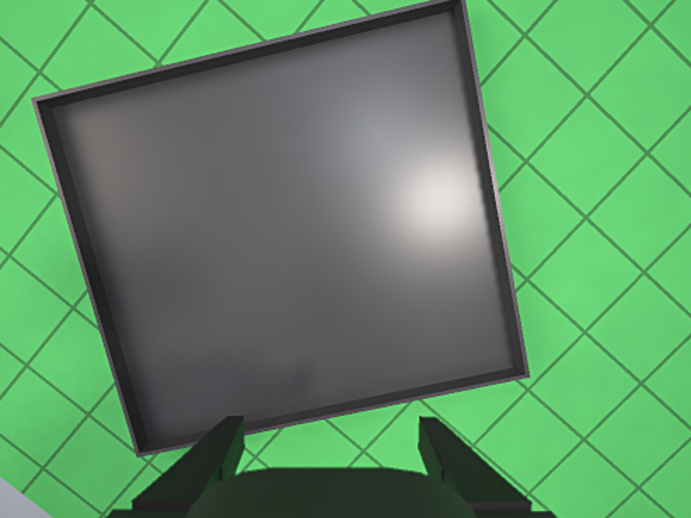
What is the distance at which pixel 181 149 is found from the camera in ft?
0.833

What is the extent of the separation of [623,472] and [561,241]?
6.84 inches

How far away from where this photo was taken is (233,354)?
26.5 cm

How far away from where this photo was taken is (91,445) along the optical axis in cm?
27.0

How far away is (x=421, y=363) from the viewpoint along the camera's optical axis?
10.61 inches

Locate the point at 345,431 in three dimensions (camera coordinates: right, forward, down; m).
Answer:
(-0.001, 0.275, 0.125)

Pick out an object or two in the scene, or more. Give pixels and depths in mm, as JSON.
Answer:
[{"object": "tray", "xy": [292, 226], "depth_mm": 260}]

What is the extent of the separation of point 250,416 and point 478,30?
297mm

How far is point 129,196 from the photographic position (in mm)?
255

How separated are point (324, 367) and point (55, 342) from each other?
0.623ft

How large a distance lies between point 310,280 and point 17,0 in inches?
10.18

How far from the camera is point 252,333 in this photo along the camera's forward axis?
0.868 feet

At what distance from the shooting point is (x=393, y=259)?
26.3cm

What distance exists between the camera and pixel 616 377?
0.277 meters

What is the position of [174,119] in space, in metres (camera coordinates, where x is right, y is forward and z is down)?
(-0.112, 0.252, -0.089)
